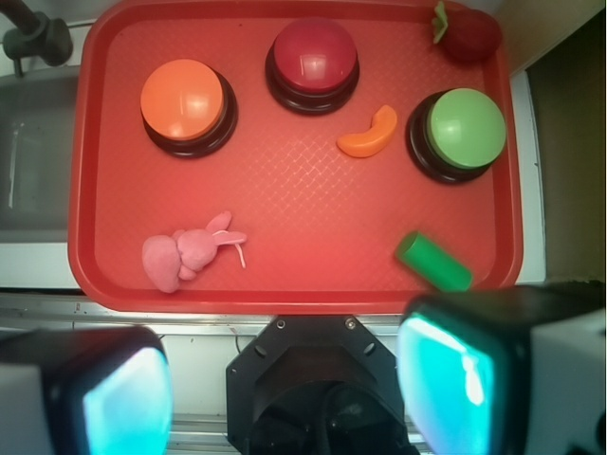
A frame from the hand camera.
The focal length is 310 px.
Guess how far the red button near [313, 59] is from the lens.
The red button near [313, 59] sits about 255 millimetres away.
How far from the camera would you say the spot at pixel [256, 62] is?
Roughly 296 millimetres from the viewpoint.
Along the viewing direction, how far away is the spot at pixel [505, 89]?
It's about 284 millimetres away.
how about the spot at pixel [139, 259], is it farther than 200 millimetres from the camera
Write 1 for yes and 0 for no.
1
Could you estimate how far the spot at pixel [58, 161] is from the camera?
Somewhere near 289 millimetres.
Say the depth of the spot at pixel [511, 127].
It's about 281 millimetres away.
